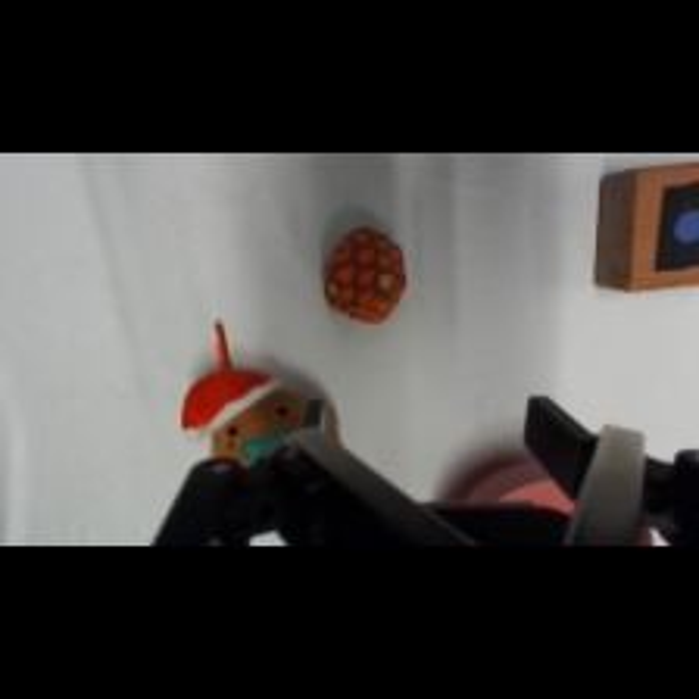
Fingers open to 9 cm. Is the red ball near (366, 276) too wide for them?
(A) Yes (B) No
(B)
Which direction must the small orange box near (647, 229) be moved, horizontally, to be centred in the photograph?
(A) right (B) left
(B)
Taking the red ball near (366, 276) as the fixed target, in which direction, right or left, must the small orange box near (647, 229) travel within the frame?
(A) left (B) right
(A)
